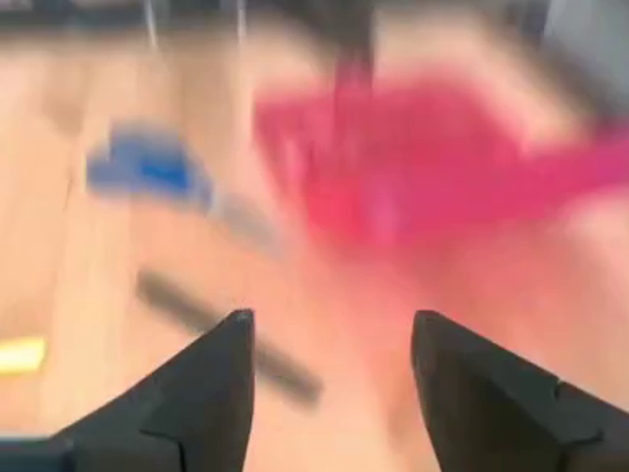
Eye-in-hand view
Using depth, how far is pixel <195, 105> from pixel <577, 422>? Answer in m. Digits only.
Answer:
0.488
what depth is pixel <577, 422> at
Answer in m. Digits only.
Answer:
0.062
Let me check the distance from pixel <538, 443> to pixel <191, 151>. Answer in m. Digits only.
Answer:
0.421
